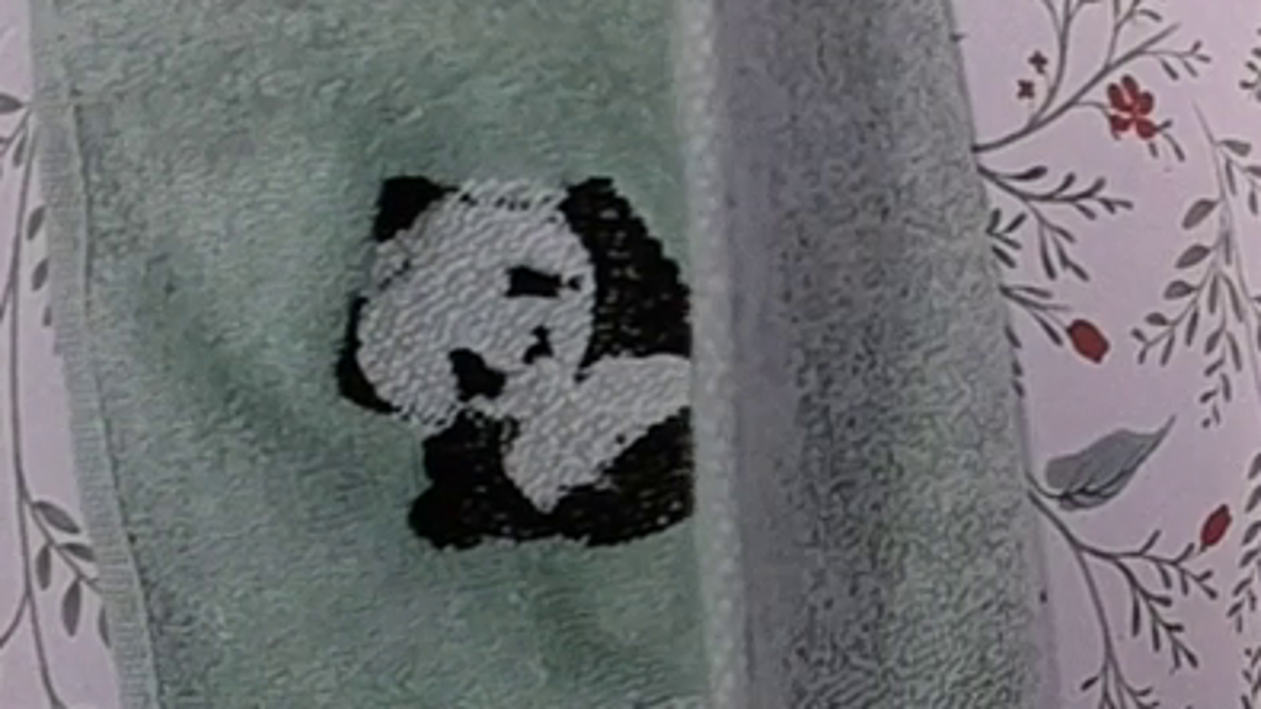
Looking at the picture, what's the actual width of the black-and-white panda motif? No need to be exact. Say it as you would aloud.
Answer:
Fifty-two millimetres
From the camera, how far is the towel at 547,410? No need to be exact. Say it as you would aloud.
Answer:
One hundred sixty millimetres
